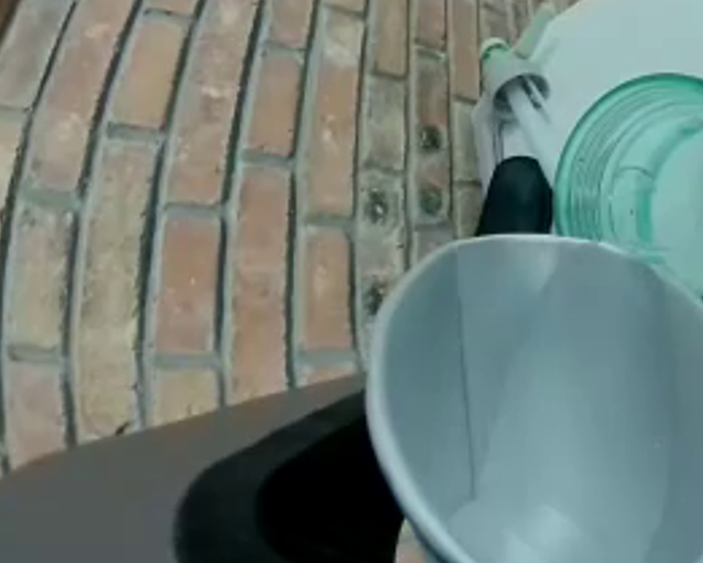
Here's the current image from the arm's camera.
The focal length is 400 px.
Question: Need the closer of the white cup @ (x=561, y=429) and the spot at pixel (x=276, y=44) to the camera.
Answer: the white cup @ (x=561, y=429)

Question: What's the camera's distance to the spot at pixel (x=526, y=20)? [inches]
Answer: 21.0 inches

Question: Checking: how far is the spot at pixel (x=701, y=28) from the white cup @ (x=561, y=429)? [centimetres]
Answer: 33.9 centimetres

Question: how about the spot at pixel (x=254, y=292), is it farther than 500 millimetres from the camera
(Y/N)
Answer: N

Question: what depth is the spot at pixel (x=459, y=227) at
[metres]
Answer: 0.449 metres

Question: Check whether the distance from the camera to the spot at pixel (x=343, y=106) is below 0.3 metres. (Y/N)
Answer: N

